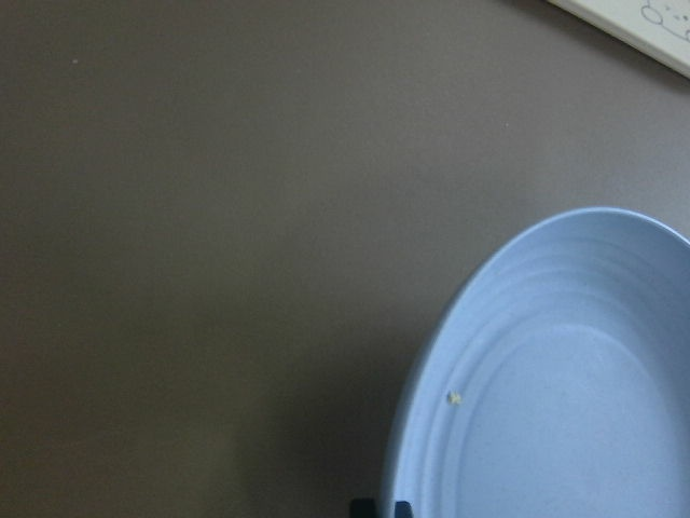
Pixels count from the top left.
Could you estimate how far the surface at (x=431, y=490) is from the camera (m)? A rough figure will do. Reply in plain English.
Roughly 0.18m from the viewpoint.
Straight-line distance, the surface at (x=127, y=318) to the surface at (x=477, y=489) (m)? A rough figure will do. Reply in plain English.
Estimated: 0.15m.
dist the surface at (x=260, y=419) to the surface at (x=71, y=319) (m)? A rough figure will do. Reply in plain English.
The distance is about 0.08m.
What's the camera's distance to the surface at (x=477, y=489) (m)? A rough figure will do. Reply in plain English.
0.19m from the camera.
